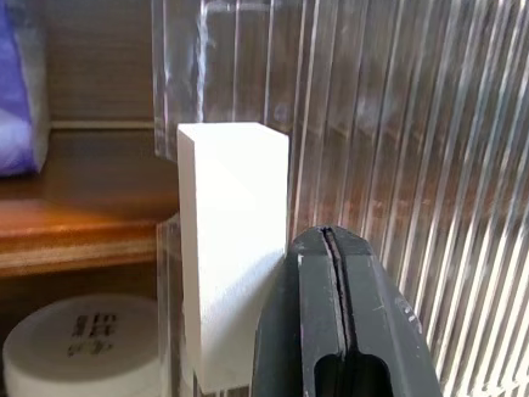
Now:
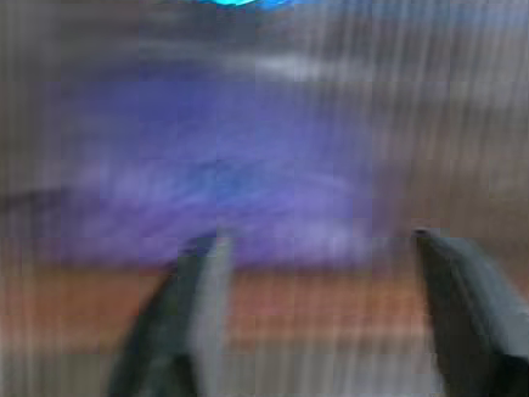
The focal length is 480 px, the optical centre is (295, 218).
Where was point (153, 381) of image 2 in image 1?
on the gripper
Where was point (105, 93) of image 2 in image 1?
out of view
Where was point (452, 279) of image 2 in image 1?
on the gripper
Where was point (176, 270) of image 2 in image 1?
on the gripper
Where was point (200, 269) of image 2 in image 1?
on the gripper
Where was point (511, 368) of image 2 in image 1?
on the gripper
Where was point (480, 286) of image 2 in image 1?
on the gripper
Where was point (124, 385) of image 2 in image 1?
on the gripper
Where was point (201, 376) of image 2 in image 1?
on the gripper
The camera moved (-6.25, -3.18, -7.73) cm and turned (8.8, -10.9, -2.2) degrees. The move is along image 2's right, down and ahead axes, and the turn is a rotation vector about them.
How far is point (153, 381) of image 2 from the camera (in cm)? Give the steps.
In image 1: it moves with the camera, so can't triangulate
Depth by eye ≈ 7.7 cm
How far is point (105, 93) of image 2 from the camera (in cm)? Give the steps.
In image 1: out of view, so can't triangulate
Depth by eye ≈ 18.4 cm
